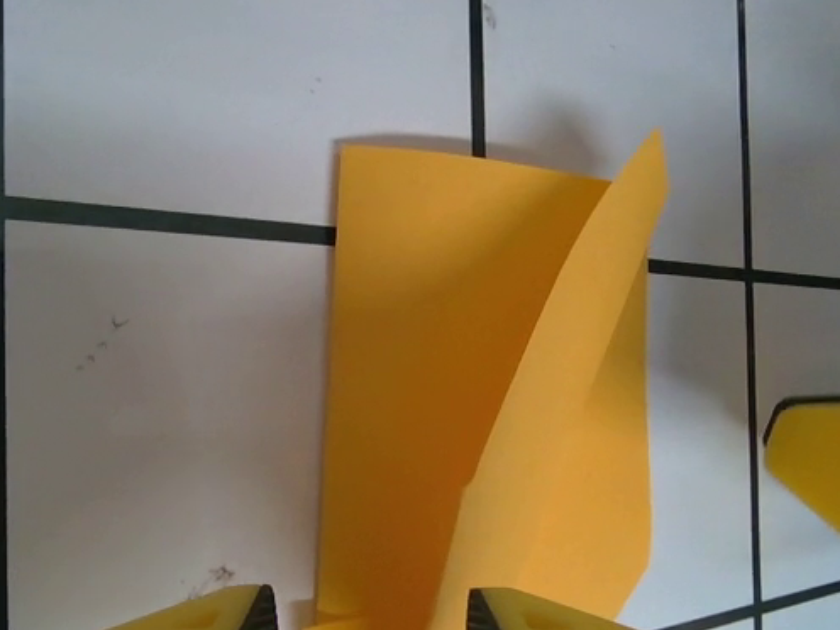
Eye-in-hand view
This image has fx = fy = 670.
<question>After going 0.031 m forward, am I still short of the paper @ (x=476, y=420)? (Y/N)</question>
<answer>Y</answer>
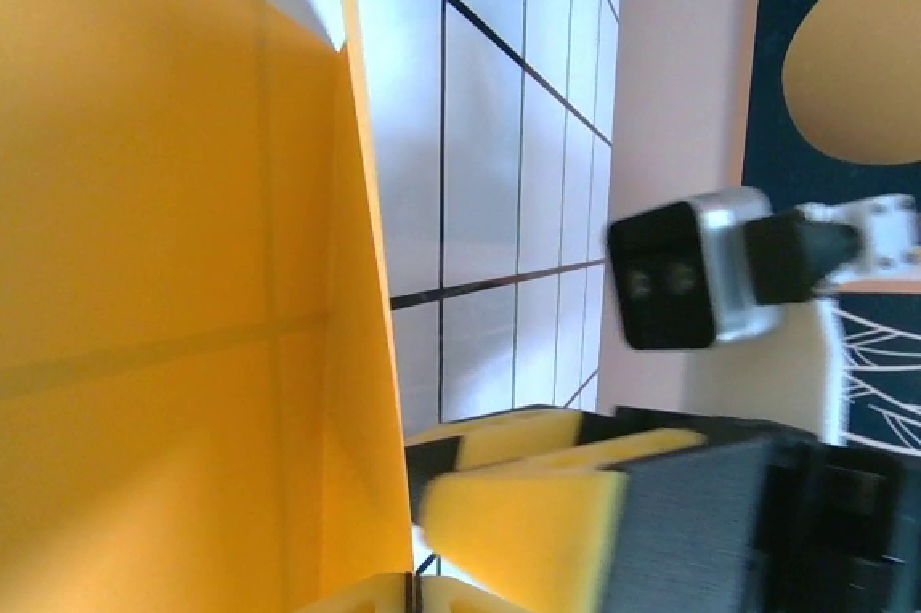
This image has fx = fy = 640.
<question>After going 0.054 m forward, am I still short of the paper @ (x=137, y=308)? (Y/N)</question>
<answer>N</answer>
